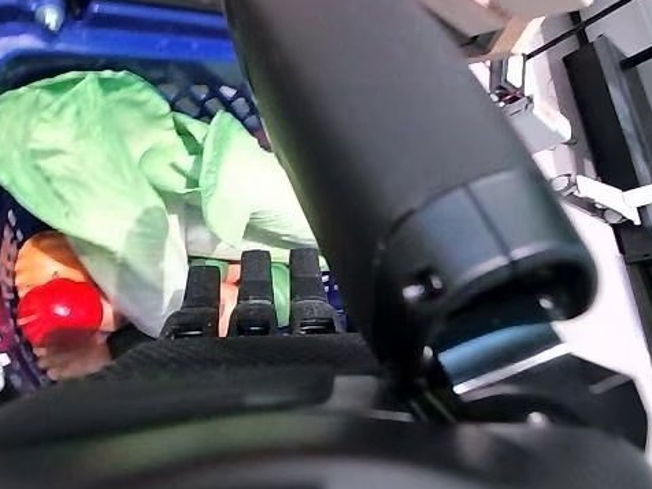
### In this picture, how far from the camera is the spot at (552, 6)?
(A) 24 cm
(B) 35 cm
B

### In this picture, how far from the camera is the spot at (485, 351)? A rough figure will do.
6 cm.

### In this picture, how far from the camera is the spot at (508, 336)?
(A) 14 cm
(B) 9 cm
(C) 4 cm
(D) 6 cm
D

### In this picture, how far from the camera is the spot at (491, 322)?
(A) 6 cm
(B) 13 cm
A

